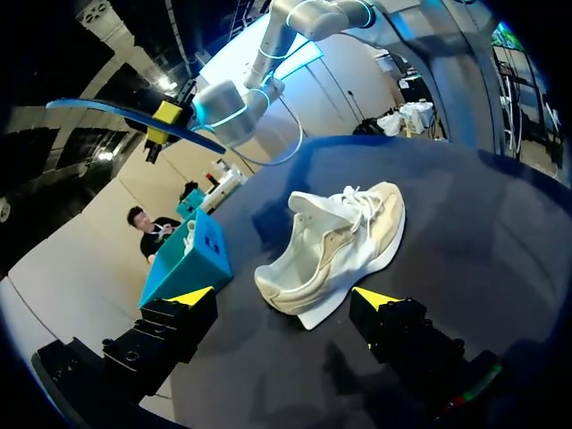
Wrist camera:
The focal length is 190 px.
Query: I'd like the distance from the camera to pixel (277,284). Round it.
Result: Pixel (277,284) sits about 24 centimeters away.
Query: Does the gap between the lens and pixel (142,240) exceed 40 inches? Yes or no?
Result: Yes
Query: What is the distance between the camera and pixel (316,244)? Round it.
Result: Approximately 31 centimeters.
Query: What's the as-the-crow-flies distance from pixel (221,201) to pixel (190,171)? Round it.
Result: About 73 centimeters, straight-line.
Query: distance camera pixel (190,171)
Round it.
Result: That's 220 centimeters.
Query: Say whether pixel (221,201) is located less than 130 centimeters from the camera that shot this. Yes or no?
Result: No
